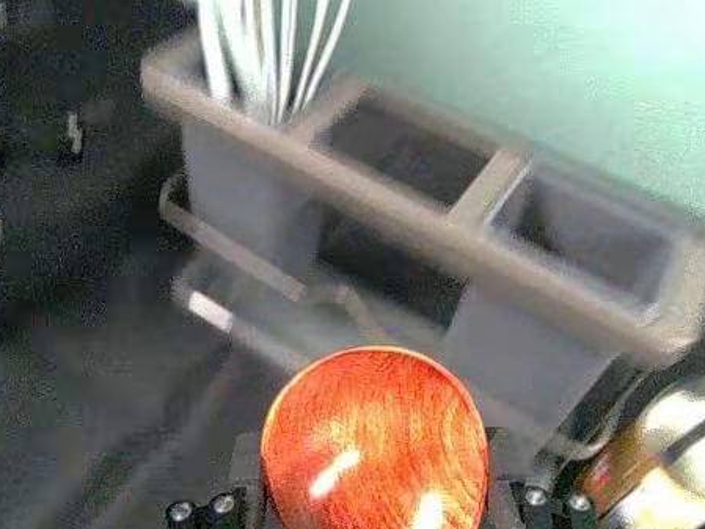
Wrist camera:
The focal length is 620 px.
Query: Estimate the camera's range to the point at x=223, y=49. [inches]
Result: 10.4 in
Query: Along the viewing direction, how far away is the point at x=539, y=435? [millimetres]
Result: 274 mm
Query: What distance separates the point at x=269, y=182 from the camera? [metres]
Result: 0.270 m
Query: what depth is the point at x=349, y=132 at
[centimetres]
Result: 25.1 cm
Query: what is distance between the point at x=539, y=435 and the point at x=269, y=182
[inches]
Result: 6.3 in
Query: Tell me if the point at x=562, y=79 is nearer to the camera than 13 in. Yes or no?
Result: No
